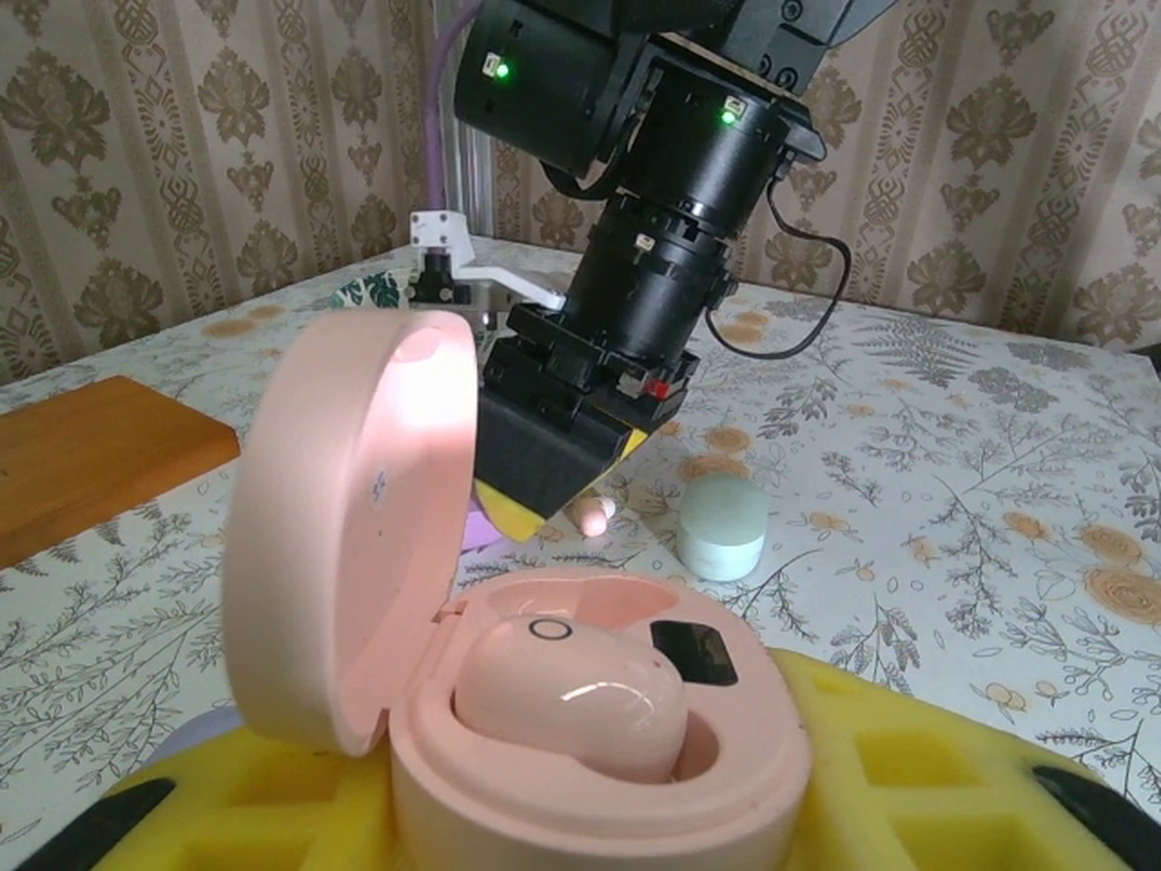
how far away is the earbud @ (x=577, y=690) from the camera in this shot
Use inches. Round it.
2 inches
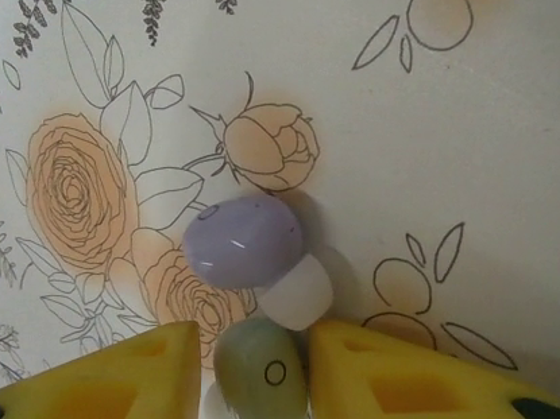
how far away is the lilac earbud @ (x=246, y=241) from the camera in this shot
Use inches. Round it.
3 inches
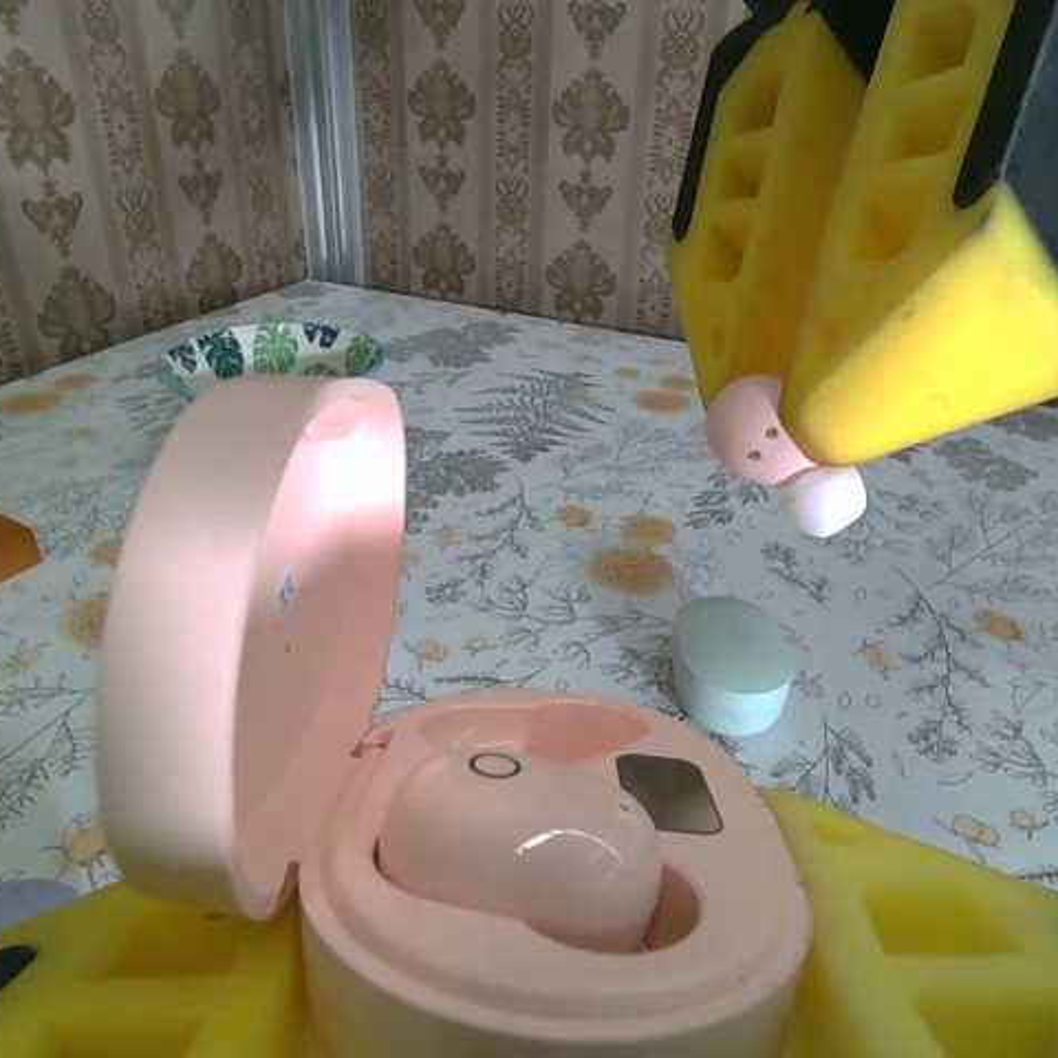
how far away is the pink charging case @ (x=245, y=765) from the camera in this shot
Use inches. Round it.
2 inches
